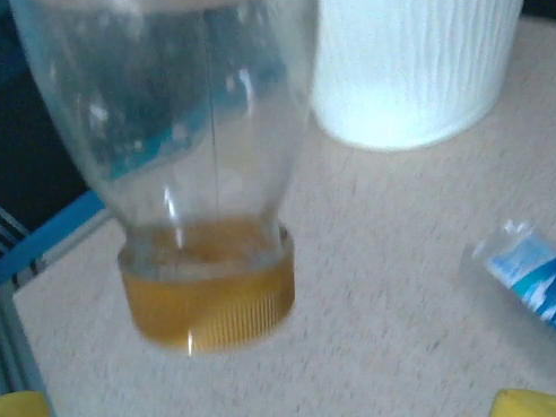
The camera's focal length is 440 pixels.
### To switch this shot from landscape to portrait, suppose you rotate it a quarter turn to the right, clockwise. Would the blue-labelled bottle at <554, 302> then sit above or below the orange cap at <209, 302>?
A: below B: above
A

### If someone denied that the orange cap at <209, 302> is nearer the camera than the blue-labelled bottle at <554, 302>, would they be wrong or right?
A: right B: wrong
B

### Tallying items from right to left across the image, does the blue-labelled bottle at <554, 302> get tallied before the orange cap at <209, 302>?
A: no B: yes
B

